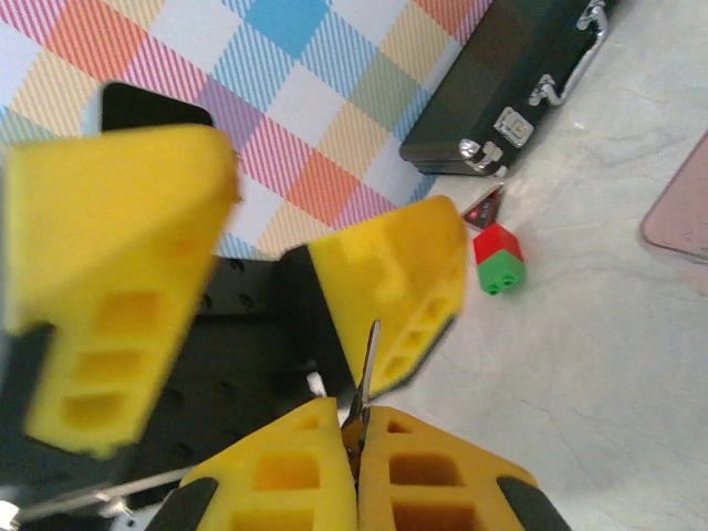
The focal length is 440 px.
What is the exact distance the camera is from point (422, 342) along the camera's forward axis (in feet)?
0.441

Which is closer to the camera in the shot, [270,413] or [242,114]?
[270,413]

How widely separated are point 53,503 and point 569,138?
485 mm

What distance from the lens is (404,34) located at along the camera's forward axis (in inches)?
25.38

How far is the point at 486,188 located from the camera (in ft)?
1.688

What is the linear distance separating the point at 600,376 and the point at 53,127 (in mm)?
654

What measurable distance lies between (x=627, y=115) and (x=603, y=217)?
4.32 inches

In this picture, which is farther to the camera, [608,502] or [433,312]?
[608,502]

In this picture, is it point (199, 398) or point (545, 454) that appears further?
point (545, 454)

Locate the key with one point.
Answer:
(371,358)

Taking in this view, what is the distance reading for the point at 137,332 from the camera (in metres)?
0.069

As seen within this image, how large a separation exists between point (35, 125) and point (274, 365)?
578 mm

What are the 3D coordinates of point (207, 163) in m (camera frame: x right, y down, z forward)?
(-0.021, -0.016, 0.065)

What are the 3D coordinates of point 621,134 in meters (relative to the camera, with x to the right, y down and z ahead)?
(0.243, -0.118, 0.384)

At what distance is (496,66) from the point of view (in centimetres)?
49.8

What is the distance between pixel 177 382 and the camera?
12.6 cm

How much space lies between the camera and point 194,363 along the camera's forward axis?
132 mm

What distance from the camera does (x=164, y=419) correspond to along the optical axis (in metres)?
0.116
